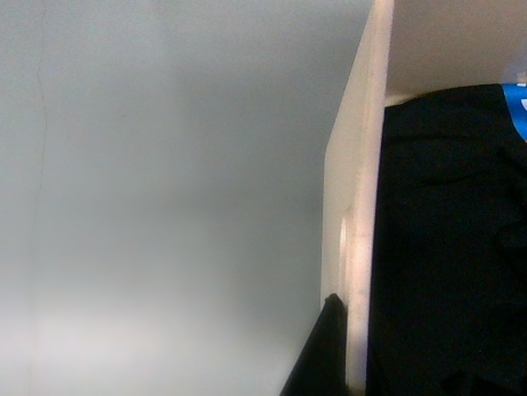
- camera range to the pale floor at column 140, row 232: 34 centimetres
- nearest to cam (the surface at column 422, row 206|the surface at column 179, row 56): The surface at column 422, row 206
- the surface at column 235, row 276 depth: 34 centimetres
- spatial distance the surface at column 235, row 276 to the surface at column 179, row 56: 17 centimetres
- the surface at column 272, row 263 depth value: 34 centimetres
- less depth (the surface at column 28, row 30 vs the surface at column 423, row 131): The surface at column 423, row 131
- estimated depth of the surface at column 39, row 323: 33 centimetres
